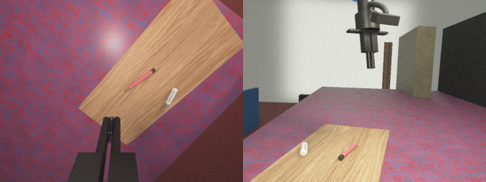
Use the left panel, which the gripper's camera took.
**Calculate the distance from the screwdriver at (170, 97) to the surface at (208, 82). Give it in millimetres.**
132 mm

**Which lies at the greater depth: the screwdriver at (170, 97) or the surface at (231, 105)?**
the surface at (231, 105)

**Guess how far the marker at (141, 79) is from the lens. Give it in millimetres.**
312 mm

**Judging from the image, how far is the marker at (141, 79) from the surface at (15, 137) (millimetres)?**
564 mm

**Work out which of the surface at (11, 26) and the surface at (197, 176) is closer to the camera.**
the surface at (11, 26)

